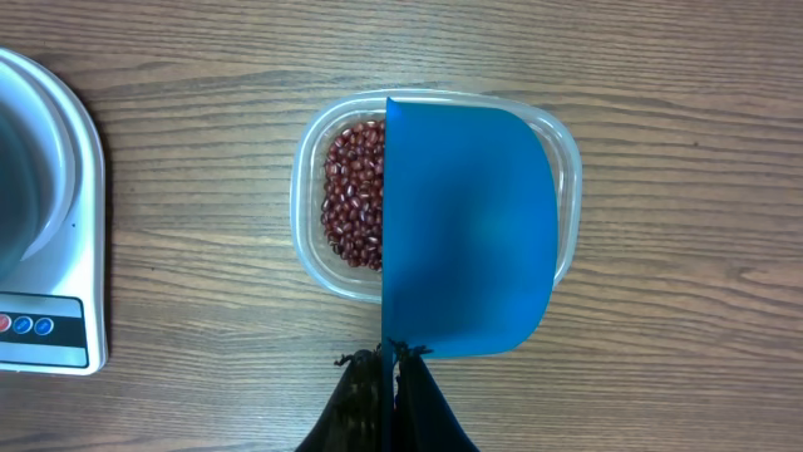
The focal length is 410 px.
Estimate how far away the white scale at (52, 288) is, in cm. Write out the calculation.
True size ≈ 20.7 cm
Edge pixels: (53, 75), (53, 372)
Size in pixels = 372 − 75 = 297 px
Distance from the camera = focal length × true size / size in pixels = 410 × 20.7 / 297 = 28.6 cm
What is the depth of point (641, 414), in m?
0.32
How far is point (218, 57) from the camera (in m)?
0.28
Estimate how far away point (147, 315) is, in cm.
30.3
